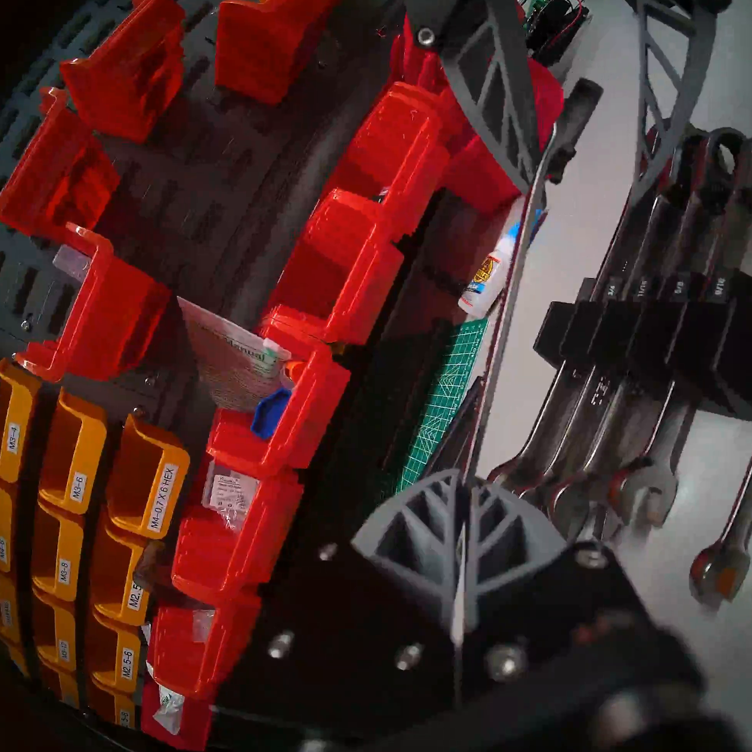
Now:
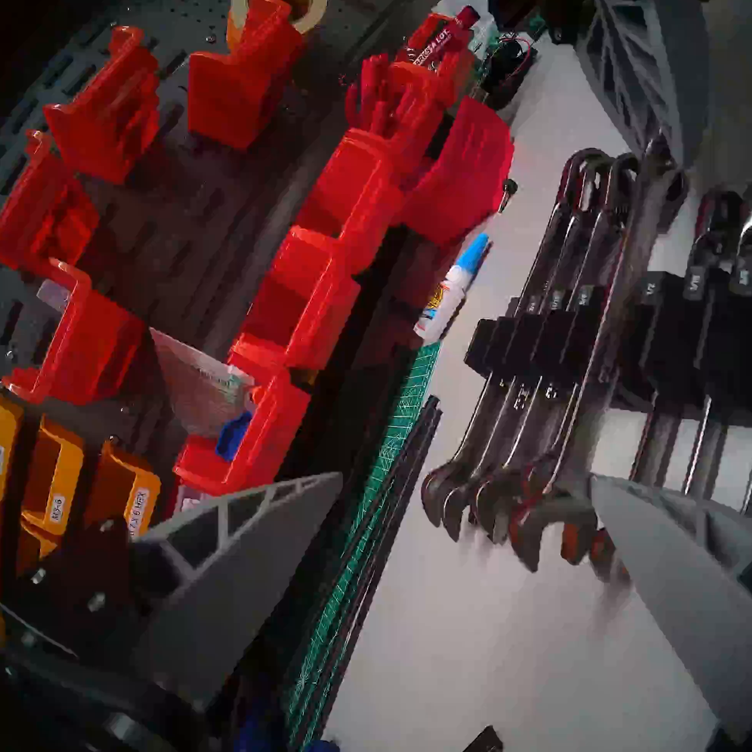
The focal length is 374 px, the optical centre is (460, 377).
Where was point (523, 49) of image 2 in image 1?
[573, 7]
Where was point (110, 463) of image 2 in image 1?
[135, 438]
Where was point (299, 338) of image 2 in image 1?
[341, 311]
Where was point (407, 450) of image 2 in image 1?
[453, 433]
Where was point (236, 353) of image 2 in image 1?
[273, 326]
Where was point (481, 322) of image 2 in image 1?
[554, 305]
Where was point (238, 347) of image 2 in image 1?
[274, 319]
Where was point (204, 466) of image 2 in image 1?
[239, 446]
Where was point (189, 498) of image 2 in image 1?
[219, 475]
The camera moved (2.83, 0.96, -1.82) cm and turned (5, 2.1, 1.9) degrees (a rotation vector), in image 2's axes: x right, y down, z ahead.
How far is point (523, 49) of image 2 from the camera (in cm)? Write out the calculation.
Match in image 1: (573, 7)
Lens distortion: too large to triangulate
Depth by eye ≈ 47.1 cm
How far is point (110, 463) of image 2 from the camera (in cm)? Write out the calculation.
Match in image 1: (135, 438)
Lens distortion: too large to triangulate
Depth by eye ≈ 32.3 cm
